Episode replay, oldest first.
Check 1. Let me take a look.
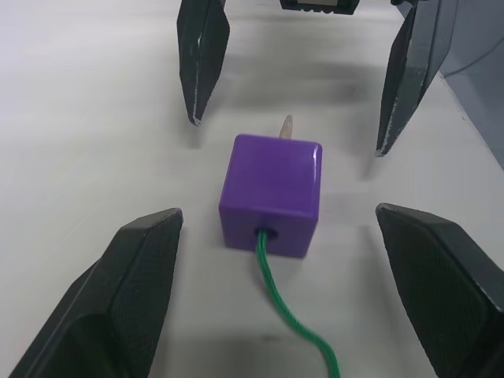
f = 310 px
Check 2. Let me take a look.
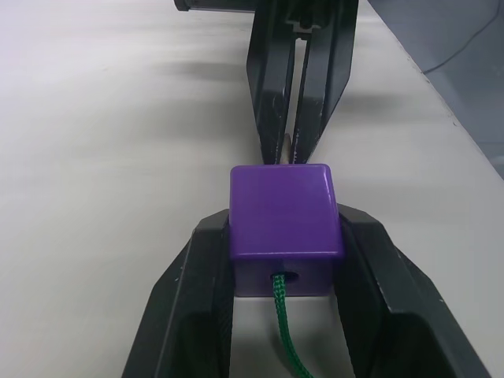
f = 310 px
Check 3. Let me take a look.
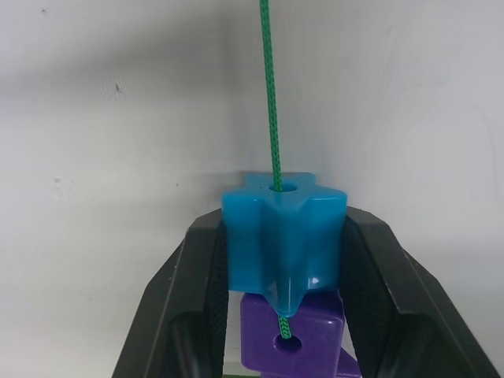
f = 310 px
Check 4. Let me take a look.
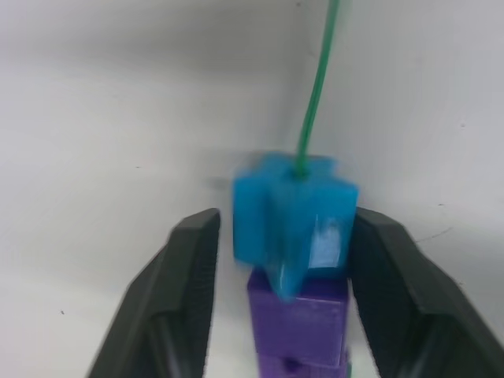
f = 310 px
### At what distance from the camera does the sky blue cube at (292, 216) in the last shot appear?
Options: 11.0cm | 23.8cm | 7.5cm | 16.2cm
7.5cm

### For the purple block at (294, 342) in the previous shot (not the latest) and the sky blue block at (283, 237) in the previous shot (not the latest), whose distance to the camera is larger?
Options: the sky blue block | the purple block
the purple block

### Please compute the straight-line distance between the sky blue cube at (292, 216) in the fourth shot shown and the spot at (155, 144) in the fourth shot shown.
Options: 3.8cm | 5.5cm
5.5cm

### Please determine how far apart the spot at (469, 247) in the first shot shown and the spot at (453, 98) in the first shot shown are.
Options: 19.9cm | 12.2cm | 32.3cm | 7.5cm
12.2cm

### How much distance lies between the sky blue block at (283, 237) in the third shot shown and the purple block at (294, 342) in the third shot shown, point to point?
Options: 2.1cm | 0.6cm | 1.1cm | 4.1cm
4.1cm

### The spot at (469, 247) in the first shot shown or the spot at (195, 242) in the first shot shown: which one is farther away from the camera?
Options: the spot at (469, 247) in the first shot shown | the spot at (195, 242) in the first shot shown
the spot at (195, 242) in the first shot shown

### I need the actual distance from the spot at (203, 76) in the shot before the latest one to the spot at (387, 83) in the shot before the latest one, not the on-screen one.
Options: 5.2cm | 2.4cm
5.2cm

